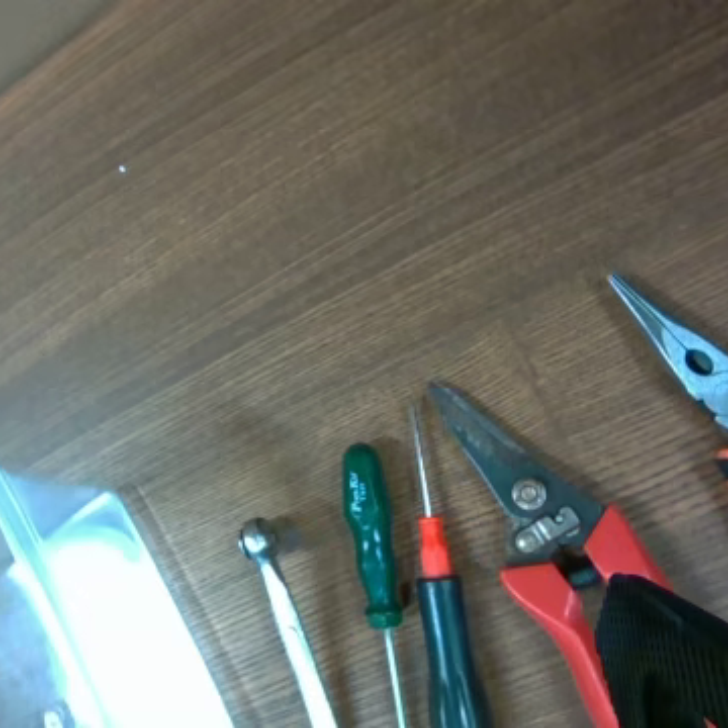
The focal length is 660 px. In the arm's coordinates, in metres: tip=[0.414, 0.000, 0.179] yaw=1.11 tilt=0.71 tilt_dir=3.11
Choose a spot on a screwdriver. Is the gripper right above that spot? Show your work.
Screwdriver: pixel (369, 512)
Going straight down, the gripper lands at: (435, 539)
Gap right in the picture: about -0.026 m
Gap up in the picture: about 0.010 m
Picture right, in the arm's axes = (cos(yaw), sin(yaw)) = (cos(1.11), sin(1.11)) = (0.445, 0.896)
Picture up, in the arm's axes = (-sin(yaw), cos(yaw)) = (-0.896, 0.445)
Move = gap right * picture right + gap up * picture up = -0.026 * (0.445, 0.896) + 0.010 * (-0.896, 0.445) = (-0.021, -0.019) m
New position = tip + move = (0.414, 0.000) + (-0.021, -0.019) = (0.393, -0.019) m
Length of the move = sqrt((-0.021)^2 + (-0.019)^2) = 0.028 m
Lined up (within 0.02 m)? 0.028 >= 0.02, so no
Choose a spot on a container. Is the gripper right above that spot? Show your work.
Container: pixel (79, 658)
Going straight down, the gripper lands at: (435, 539)
Gap right in the picture: about -0.176 m
Gap up in the picture: about -0.062 m
Picture right, in the arm's axes = (cos(yaw), sin(yaw)) = (cos(1.11), sin(1.11)) = (0.445, 0.896)
Picture up, in the arm's axes = (-sin(yaw), cos(yaw)) = (-0.896, 0.445)
Move = gap right * picture right + gap up * picture up = -0.176 * (0.445, 0.896) + (-0.062) * (-0.896, 0.445) = (-0.023, -0.185) m
New position = tip + move = (0.414, 0.000) + (-0.023, -0.185) = (0.391, -0.185) m
Length of the move = sqrt((-0.023)^2 + (-0.185)^2) = 0.186 m
Lined up (within 0.02 m)? 0.186 >= 0.02, so no
